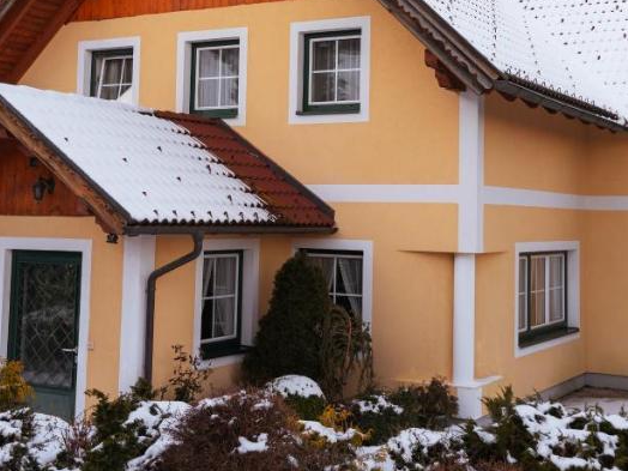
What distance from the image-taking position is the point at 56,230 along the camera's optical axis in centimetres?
1017

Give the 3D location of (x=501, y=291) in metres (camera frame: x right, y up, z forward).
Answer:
(2.26, -0.67, 11.49)

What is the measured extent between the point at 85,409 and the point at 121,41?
18.6 feet

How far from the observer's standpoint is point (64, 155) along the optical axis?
923 centimetres

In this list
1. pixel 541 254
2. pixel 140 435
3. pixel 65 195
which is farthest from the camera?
pixel 541 254

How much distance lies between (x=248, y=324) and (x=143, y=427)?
158 inches

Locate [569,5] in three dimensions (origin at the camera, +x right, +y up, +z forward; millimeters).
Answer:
(4104, 3682, 14795)

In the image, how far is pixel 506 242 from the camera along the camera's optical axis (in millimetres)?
11502

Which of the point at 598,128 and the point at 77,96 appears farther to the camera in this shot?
the point at 598,128

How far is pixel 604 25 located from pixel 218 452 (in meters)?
10.1

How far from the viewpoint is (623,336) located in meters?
13.5

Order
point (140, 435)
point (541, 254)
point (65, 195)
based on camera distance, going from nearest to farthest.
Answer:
point (140, 435), point (65, 195), point (541, 254)

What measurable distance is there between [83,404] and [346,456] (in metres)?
3.38

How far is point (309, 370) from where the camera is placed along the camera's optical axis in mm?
10728

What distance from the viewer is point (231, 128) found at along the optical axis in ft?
40.8

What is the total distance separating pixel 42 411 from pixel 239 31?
17.4ft

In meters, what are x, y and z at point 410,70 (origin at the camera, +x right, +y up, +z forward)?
(1.15, 1.97, 11.12)

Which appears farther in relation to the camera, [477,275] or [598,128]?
[598,128]

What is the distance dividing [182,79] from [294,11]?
192cm

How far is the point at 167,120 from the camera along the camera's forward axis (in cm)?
1164

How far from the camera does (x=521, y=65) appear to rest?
36.4 ft

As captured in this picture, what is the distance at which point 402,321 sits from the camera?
36.7 ft

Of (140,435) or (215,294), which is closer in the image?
(140,435)
